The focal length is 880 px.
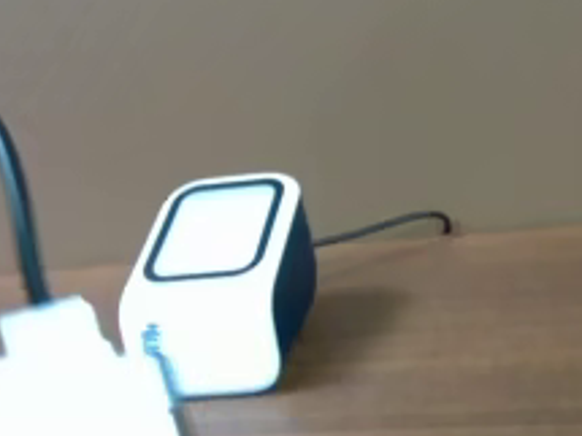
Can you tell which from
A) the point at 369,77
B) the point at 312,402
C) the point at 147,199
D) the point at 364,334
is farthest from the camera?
the point at 147,199

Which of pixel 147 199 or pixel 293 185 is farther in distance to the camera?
pixel 147 199

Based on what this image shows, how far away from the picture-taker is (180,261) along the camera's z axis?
527 millimetres

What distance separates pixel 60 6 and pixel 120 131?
9.3cm

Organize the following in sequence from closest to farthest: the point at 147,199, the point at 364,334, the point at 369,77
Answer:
1. the point at 364,334
2. the point at 369,77
3. the point at 147,199

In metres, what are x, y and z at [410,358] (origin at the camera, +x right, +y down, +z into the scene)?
(0.068, 0.080, 0.498)

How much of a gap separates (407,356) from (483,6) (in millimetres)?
239

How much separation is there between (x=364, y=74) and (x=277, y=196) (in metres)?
0.126

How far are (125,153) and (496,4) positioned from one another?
0.299 meters

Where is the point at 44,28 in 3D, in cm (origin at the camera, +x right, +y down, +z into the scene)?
(-16.5, -13.2, 67.9)

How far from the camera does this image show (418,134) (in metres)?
0.624

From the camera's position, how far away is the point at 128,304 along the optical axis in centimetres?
51.7

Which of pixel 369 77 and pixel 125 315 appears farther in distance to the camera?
pixel 369 77

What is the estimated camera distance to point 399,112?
622 mm

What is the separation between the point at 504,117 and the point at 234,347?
24.9 centimetres

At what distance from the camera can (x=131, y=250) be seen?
73.8 cm

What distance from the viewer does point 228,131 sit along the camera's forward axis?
0.669 metres

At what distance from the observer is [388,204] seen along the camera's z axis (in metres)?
0.655

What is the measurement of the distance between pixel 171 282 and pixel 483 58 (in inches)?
9.91

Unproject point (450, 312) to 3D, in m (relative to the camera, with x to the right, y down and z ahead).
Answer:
(0.099, 0.059, 0.537)

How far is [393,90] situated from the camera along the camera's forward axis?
61.7 cm

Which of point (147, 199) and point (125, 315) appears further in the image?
point (147, 199)

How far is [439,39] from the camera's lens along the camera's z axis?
0.592 m
